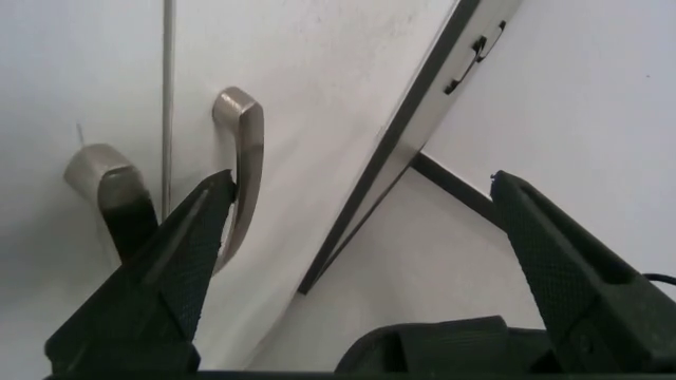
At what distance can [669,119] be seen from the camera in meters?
0.731
